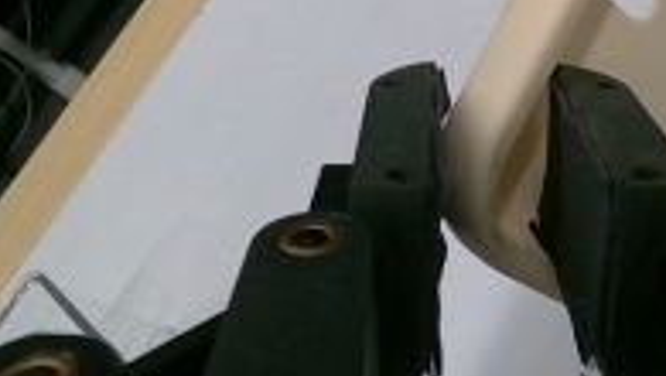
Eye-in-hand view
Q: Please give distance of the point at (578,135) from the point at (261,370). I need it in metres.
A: Roughly 0.046 metres
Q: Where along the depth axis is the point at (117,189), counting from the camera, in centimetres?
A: Roughly 43.4 centimetres
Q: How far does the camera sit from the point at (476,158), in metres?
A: Roughly 0.095 metres
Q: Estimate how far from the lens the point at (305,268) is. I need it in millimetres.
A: Roughly 73 millimetres
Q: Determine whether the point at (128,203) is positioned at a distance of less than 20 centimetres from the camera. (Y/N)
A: N
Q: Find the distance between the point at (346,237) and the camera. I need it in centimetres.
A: Roughly 7.7 centimetres
